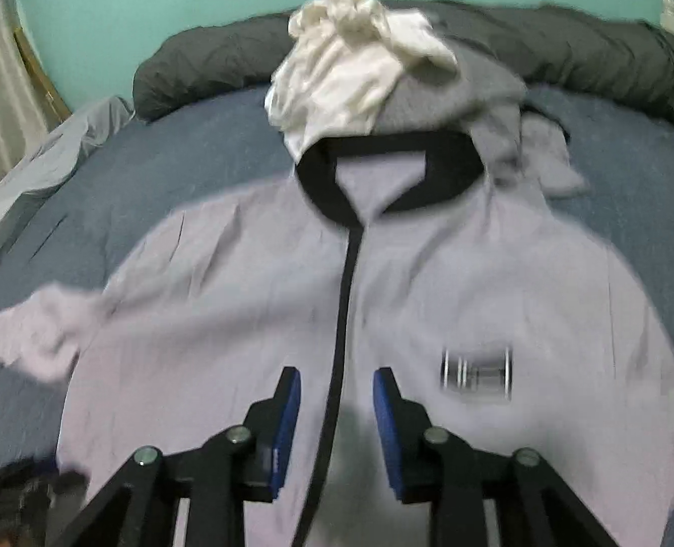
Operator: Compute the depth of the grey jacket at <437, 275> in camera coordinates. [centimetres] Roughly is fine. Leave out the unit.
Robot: 21
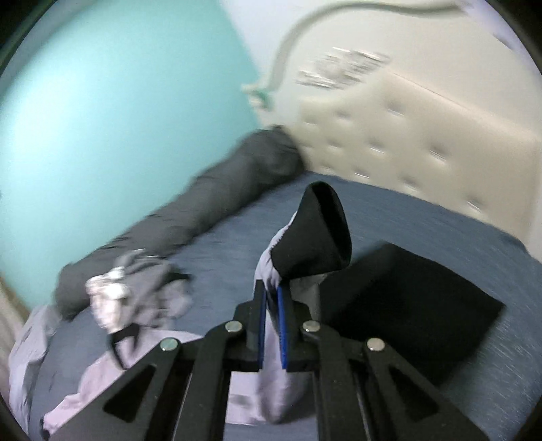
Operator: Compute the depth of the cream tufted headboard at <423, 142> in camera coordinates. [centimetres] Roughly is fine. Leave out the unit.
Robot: 34
